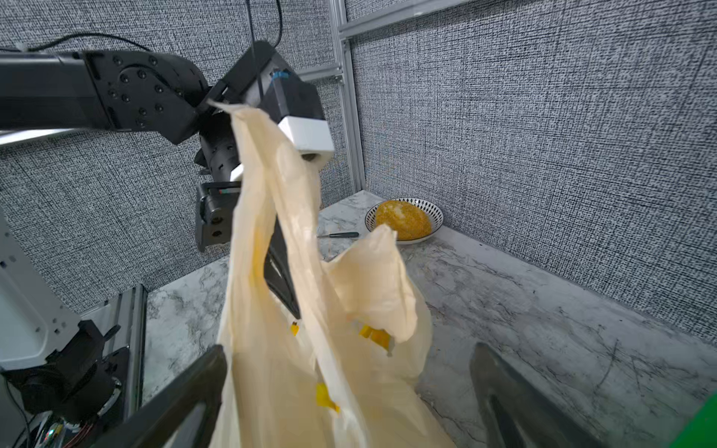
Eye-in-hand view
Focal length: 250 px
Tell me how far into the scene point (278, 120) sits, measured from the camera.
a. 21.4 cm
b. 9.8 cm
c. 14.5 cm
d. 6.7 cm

c

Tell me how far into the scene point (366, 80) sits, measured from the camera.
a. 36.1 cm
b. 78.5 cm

b

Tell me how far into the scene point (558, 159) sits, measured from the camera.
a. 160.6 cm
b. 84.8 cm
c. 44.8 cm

c

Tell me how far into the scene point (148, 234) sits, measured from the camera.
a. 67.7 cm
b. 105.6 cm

a

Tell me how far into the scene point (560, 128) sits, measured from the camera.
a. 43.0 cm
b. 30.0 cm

a

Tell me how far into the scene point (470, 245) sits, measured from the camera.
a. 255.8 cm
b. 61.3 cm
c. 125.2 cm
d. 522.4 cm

b

